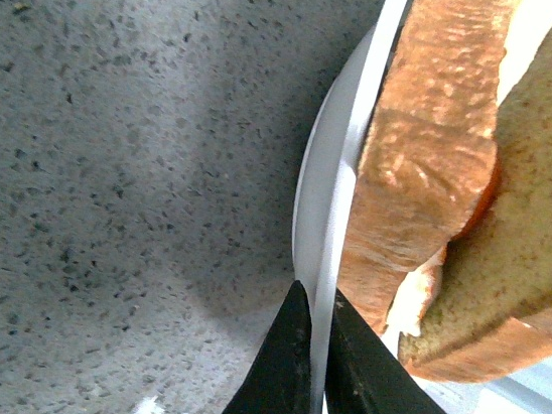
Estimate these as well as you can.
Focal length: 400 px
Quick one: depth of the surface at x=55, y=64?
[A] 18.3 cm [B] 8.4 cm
B
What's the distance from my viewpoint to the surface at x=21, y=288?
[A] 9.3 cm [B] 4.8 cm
A
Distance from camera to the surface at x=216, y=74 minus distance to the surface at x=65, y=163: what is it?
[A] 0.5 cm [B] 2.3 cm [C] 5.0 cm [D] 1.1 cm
B
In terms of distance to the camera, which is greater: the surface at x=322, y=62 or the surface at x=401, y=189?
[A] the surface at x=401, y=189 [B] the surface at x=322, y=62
B
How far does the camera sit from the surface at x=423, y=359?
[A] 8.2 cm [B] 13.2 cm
B
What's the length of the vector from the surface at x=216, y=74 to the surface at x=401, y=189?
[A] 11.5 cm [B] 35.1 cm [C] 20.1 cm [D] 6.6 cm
D
